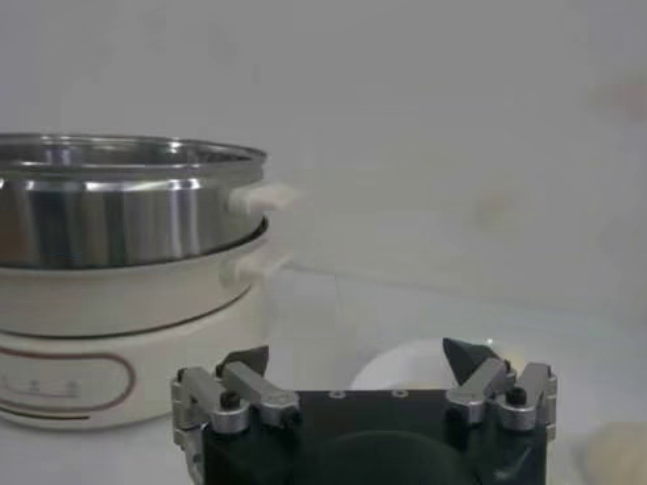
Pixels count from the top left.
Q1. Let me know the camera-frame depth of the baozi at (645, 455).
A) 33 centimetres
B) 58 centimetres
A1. A)

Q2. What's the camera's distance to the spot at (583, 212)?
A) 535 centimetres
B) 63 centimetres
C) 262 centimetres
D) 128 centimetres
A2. B)

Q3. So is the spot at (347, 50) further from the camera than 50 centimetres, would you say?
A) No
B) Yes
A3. B)

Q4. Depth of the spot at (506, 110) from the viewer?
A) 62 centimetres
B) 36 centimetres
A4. A)

